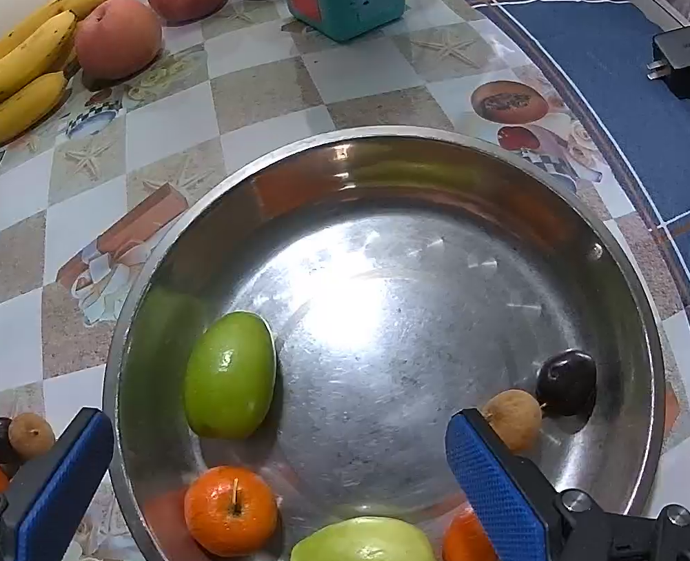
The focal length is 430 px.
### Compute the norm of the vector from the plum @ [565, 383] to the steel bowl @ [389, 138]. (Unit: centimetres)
About 13.4 cm

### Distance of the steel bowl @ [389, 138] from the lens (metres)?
About 0.193 m

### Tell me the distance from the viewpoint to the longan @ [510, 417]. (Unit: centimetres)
About 14.8 cm

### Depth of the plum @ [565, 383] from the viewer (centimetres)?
About 15.6 cm

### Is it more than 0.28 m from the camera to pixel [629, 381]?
No

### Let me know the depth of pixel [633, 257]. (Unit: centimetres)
About 19.3 cm

